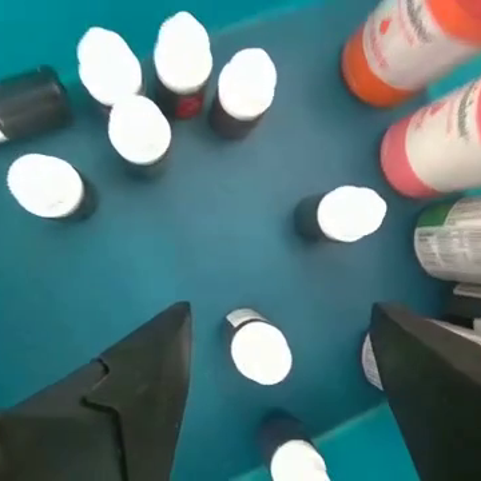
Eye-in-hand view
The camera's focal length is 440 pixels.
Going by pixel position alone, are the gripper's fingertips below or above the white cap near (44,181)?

Below

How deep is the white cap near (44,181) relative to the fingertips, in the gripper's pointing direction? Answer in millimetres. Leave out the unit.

23

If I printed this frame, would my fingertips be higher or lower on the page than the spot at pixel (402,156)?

Lower

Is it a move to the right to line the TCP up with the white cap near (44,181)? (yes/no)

No

